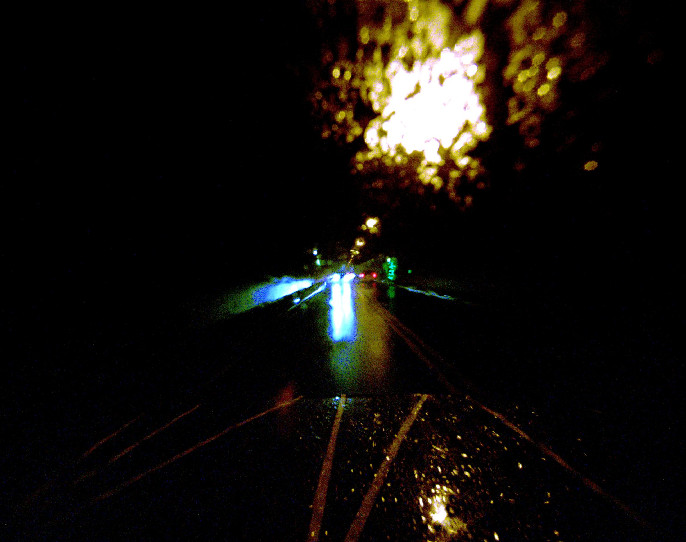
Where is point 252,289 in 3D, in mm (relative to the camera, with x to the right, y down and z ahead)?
(-3687, 651, 9698)

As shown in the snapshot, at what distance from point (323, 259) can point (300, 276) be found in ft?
63.2

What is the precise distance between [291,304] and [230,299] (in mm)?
4164

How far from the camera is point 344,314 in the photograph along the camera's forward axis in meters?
9.62

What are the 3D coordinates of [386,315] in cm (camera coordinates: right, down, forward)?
(159, 158, 907)

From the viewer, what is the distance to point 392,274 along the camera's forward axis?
34.3 meters

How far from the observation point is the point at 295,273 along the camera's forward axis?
1819 cm

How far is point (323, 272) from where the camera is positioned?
140 feet

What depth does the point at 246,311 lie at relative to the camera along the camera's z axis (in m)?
8.70

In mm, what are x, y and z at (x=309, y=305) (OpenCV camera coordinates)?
(-1823, 1646, 12573)

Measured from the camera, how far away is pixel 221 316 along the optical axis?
22.9ft

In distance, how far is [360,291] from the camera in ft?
67.9

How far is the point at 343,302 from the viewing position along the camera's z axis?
43.2 feet

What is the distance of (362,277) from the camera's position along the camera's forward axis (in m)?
32.5
